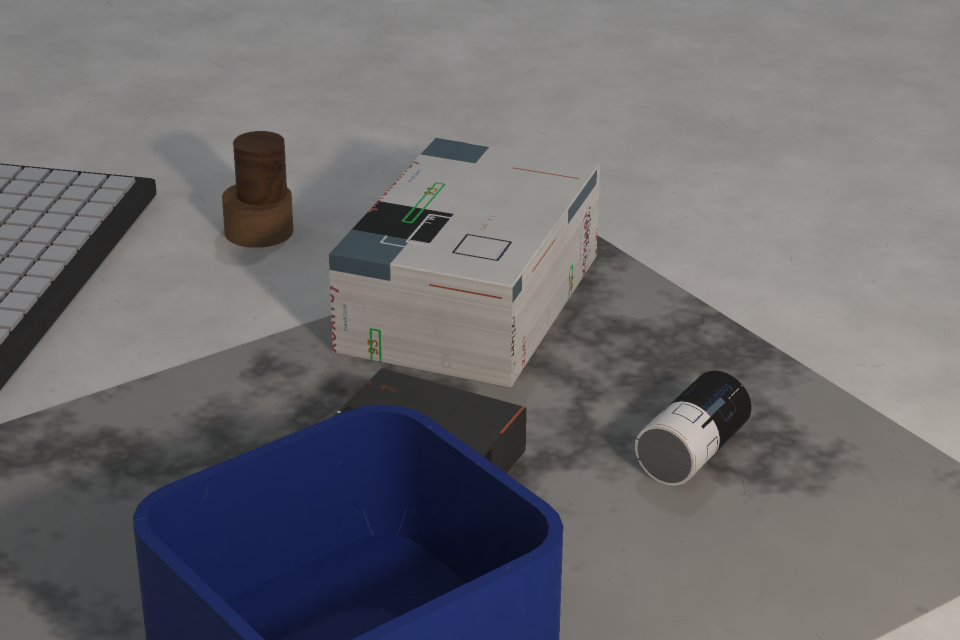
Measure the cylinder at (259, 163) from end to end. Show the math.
True size ≈ 4.4 cm
Edge pixels: (258, 131), (262, 204)
Apparent size = √((262 - 258)² + (204 - 131)²) = 73 px
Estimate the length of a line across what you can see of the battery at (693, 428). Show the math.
True size ≈ 3.2 cm
Edge pixels: (669, 404), (716, 451)
Apparent size = √((716 - 669)² + (451 - 404)²) = 66 px
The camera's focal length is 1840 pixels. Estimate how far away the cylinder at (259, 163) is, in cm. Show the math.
Depth = focal length × true size / apparent size = 1840 × 4.4 / 73 = 110.9 cm
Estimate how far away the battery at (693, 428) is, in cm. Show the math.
Depth = focal length × true size / apparent size = 1840 × 3.2 / 66 = 89.2 cm
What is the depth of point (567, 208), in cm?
101.8
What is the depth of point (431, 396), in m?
0.916
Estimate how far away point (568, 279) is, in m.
1.045
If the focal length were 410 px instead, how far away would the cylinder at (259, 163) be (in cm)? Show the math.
Depth = focal length × true size / apparent size = 410 × 4.4 / 73 = 24.7 cm
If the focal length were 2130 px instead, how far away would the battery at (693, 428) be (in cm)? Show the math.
Depth = focal length × true size / apparent size = 2130 × 3.2 / 66 = 103.3 cm
